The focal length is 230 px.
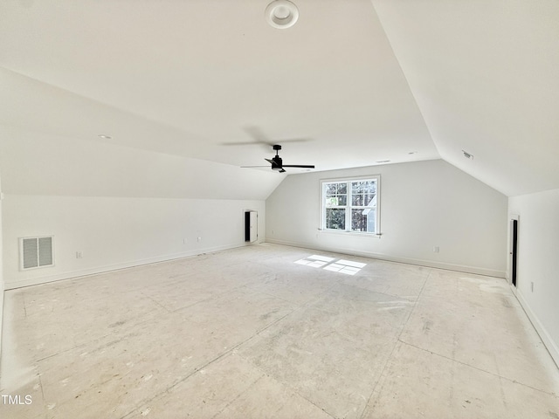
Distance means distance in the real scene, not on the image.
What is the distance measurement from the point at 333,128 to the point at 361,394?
280cm

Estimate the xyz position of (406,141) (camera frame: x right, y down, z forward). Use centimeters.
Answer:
(200, -106, 355)

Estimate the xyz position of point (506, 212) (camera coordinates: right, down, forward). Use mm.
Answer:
(4326, 58, 4312)

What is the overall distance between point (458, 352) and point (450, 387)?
57cm

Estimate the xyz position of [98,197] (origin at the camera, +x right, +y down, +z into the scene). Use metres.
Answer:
(-3.70, -0.24, 4.62)

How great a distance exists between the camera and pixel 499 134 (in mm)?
1859

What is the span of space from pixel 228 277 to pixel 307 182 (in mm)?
3897

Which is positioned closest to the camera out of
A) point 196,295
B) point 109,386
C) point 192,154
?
point 109,386

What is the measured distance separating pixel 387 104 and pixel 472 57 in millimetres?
1140

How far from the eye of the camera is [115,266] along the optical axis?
15.8 feet

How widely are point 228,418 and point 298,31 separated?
2.49m

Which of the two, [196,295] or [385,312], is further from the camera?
[196,295]

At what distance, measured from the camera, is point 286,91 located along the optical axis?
2018 mm

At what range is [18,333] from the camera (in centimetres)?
248

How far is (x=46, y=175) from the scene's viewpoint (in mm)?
3672

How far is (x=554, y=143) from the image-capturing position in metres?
1.37

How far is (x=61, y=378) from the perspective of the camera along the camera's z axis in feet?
6.13

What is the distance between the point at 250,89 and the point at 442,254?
17.1ft

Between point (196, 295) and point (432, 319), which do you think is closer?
point (432, 319)

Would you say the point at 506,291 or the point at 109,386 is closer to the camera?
the point at 109,386

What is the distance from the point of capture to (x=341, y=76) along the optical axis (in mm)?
1778

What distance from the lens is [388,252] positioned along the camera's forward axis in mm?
5617

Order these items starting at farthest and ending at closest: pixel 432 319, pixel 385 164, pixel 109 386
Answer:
1. pixel 385 164
2. pixel 432 319
3. pixel 109 386
